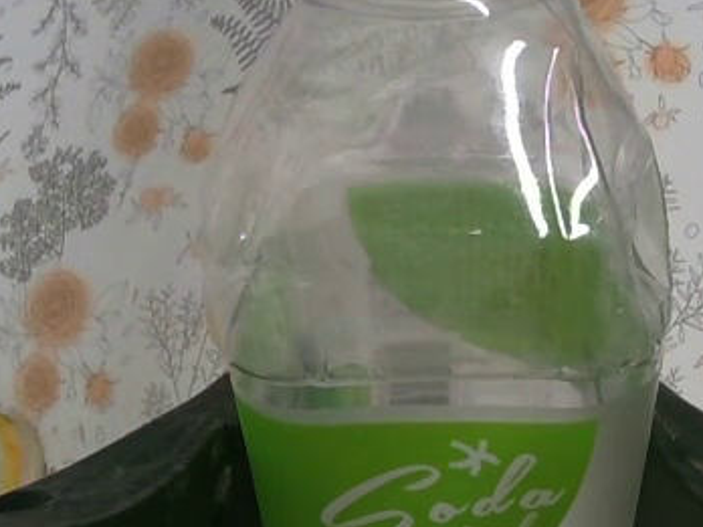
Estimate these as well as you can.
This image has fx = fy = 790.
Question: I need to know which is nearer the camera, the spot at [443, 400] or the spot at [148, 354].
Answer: The spot at [443, 400]

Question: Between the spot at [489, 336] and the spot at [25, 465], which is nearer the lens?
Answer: The spot at [489, 336]

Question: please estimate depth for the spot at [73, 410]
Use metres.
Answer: 0.436 m

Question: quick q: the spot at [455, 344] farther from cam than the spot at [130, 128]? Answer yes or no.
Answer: No

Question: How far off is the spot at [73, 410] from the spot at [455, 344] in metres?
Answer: 0.393 m

